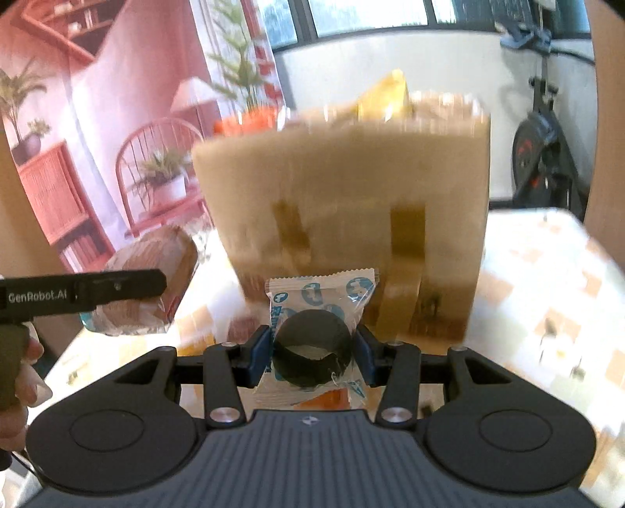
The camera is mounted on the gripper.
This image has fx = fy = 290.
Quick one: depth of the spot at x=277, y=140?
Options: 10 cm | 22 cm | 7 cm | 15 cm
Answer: 22 cm
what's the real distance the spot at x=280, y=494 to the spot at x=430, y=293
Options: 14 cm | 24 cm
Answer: 24 cm
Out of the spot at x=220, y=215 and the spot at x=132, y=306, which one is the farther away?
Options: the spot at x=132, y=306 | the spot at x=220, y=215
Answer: the spot at x=220, y=215
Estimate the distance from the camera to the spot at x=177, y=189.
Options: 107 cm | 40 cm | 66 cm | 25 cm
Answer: 107 cm
